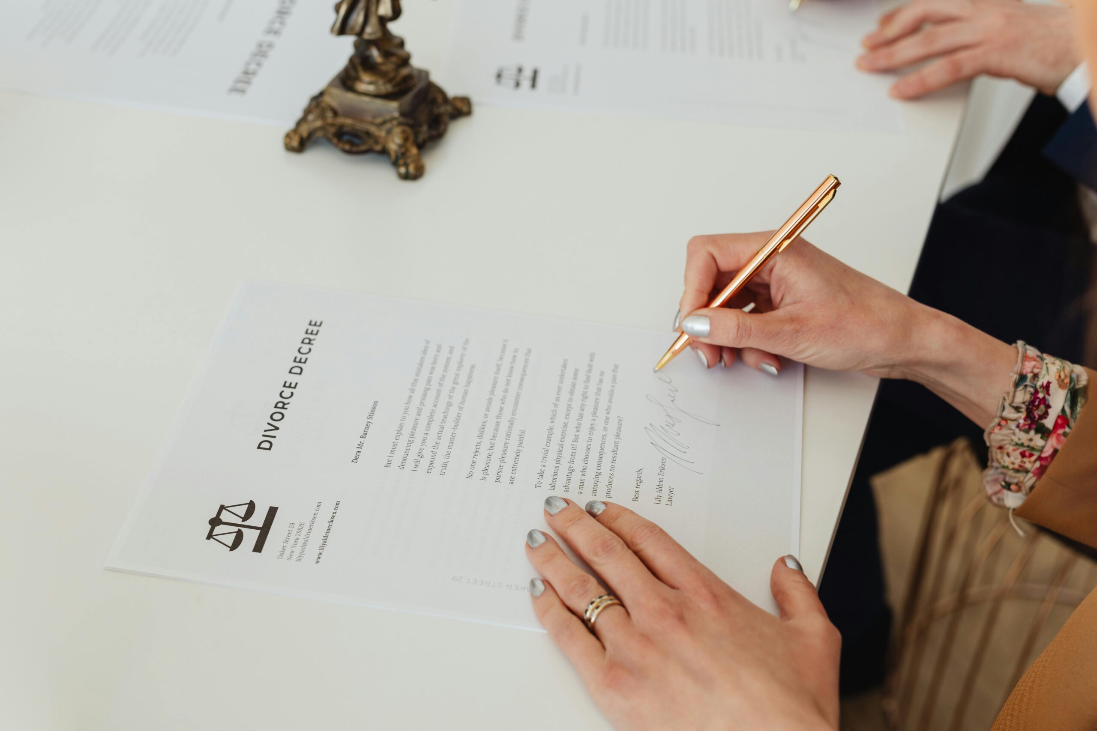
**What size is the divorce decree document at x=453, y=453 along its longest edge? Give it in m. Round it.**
Looks like 0.27 m.

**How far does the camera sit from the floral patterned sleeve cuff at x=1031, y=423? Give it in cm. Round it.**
That's 55 cm.

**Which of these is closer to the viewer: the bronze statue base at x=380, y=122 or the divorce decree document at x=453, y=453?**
Pretty sure it's the divorce decree document.

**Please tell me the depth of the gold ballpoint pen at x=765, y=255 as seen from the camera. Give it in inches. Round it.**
I'd say 21 in.

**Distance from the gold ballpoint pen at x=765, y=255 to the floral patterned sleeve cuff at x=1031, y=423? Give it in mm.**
My estimate is 152 mm.

